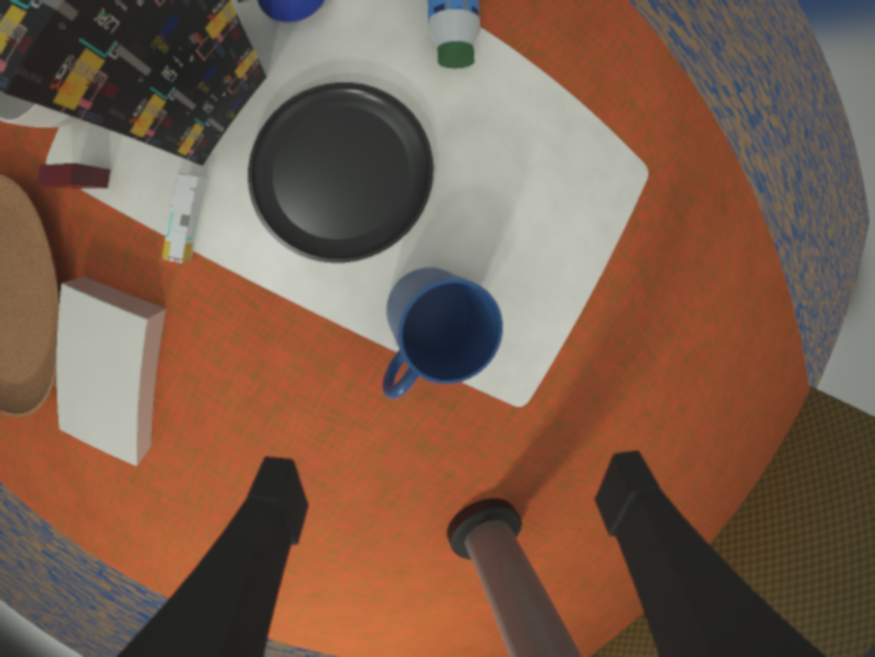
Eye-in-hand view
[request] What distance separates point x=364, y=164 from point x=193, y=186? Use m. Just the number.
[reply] 0.136
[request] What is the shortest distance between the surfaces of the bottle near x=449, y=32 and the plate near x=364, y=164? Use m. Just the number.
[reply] 0.047
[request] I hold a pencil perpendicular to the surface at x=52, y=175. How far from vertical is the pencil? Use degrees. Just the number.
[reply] 0
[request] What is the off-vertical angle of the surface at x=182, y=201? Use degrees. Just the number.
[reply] 90
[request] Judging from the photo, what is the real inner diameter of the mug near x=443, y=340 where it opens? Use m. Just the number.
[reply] 0.069
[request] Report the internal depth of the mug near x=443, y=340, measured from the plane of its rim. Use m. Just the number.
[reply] 0.065
